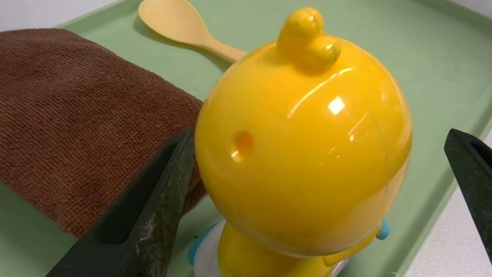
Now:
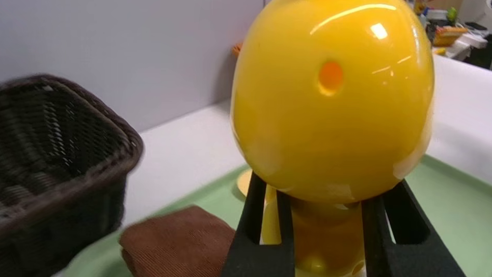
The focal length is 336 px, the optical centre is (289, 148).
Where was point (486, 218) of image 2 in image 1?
[472, 54]
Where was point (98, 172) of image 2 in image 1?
out of view
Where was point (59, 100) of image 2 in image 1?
out of view
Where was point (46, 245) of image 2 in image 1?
out of view
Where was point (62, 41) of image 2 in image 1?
out of view
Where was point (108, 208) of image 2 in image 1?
out of view
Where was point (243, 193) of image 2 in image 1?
[149, 28]
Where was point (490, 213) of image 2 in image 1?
[476, 50]
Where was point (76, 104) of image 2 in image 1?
out of view
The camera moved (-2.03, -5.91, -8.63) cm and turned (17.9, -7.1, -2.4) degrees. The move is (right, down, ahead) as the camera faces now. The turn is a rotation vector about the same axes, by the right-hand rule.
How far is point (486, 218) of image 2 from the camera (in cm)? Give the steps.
Match in image 1: (472, 54)
Lens distortion: small
Corrected for the turn = (472, 54) rotated by (-17.9, 7.1, 2.4) degrees = (524, 167)
Disparity in y = 167 - 218 = -51 px
Pixels from centre = 167 - 148 = 19 px
Depth = (focal length * move down - pixels from centre * move ahead) / disparity = (336 * (-5.91) - 19 * (-8.63)) / (-51) = (-1985.76 - (-163.97)) / (-51) = -1821.79 / (-51) = 35.7 cm
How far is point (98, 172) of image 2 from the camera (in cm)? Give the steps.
Match in image 1: out of view, so can't triangulate
Estimated depth: about 24.3 cm
